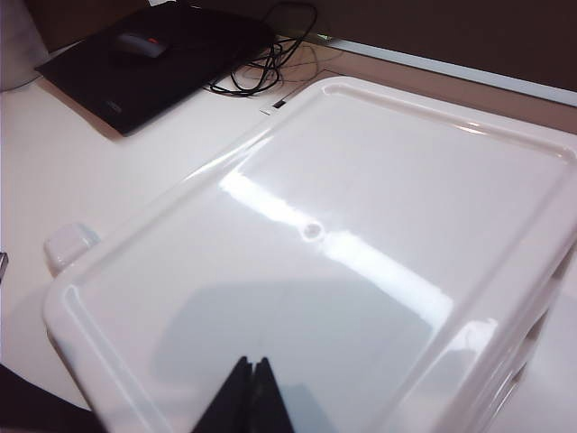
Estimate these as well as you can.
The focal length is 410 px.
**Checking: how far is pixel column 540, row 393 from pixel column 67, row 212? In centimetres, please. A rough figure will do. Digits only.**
47

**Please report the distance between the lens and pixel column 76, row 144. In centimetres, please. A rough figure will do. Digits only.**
56

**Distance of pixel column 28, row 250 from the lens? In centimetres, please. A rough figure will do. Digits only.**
43

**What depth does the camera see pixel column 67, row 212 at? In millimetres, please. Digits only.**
459

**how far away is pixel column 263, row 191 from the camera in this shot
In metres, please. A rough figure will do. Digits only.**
0.17

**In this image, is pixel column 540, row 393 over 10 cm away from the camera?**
Yes.

